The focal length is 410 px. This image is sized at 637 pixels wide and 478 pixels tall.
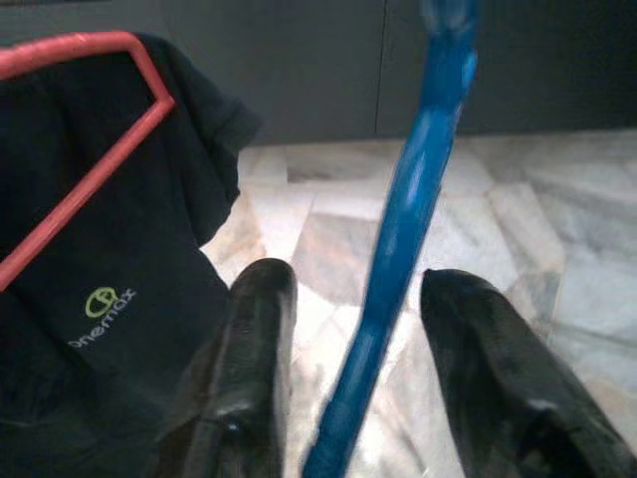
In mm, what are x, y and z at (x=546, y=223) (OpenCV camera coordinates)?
(590, -41, 1059)

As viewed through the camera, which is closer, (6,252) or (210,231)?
(6,252)

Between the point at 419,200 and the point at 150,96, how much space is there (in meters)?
0.227

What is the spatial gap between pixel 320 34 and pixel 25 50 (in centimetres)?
66.7

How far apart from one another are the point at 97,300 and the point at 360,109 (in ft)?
2.346

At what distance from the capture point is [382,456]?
75.7 centimetres

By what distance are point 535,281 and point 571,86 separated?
43.8cm

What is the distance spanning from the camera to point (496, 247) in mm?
1021

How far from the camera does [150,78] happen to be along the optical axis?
248 millimetres

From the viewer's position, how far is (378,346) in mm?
94

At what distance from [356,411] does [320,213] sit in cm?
101.9

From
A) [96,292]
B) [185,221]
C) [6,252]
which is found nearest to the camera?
[6,252]

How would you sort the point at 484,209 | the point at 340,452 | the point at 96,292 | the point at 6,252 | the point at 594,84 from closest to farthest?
1. the point at 340,452
2. the point at 6,252
3. the point at 96,292
4. the point at 594,84
5. the point at 484,209

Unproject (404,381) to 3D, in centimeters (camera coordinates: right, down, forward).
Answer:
(17.0, 29.5, 83.6)

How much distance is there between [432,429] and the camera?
0.781 metres

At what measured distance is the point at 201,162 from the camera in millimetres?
313

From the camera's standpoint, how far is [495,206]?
43.34 inches

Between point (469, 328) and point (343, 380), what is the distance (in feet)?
0.121

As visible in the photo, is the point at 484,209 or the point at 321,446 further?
the point at 484,209

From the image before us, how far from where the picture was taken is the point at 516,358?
0.204 ft

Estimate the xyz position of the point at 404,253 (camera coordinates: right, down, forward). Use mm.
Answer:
(19, 3, 95)

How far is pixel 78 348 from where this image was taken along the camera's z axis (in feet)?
0.934
